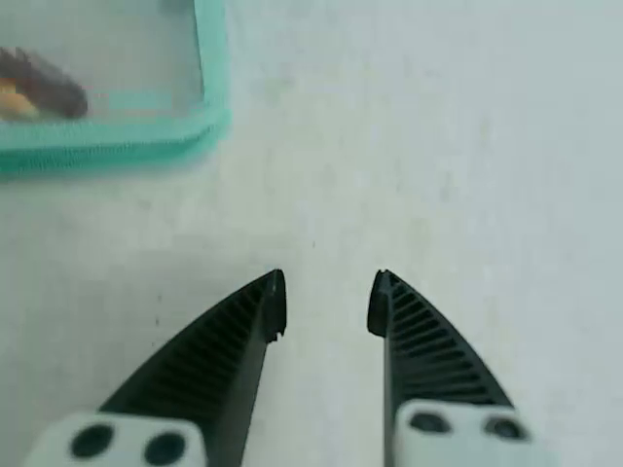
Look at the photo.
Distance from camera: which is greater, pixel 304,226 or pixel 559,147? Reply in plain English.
It's pixel 559,147.
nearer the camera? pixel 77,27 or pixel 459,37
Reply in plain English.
Pretty sure it's pixel 77,27.
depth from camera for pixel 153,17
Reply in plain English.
The depth is 26.9 cm.
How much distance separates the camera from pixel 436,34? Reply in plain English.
About 29.9 cm.
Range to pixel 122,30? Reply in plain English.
Pixel 122,30 sits about 26.3 cm away.
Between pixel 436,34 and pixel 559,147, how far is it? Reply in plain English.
Looks like 10.9 cm.
